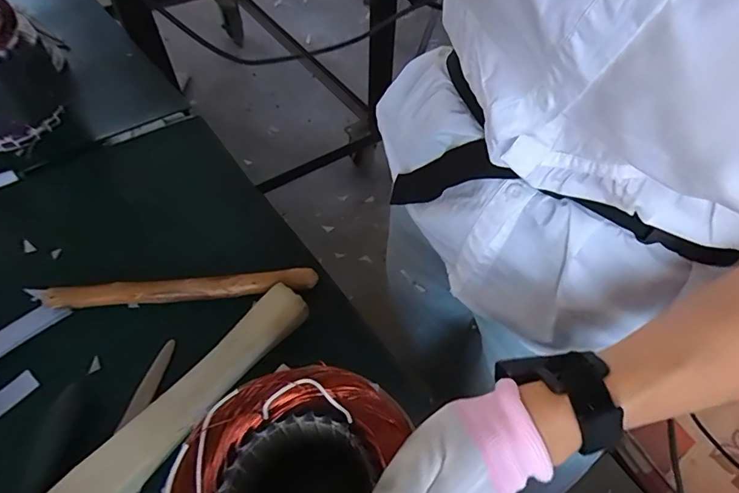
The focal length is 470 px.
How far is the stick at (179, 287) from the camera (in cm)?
45.3
